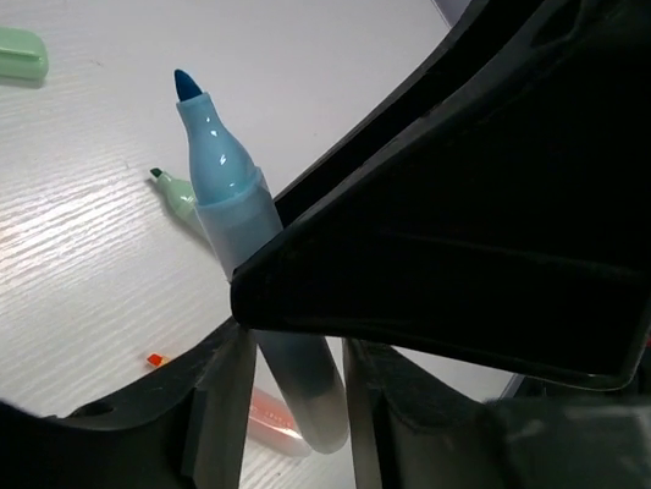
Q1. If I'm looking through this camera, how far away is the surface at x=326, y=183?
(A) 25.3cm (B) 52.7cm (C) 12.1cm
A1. (C) 12.1cm

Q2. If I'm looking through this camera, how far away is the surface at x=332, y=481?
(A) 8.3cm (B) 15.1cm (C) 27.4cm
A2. (C) 27.4cm

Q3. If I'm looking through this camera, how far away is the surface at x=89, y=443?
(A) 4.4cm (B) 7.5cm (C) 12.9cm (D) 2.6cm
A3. (A) 4.4cm

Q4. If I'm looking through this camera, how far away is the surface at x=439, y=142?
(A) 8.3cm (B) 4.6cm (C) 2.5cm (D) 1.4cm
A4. (A) 8.3cm

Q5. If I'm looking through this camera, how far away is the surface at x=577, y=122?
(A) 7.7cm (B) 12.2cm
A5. (A) 7.7cm

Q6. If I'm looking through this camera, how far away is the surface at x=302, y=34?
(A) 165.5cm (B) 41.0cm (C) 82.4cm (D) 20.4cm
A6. (B) 41.0cm

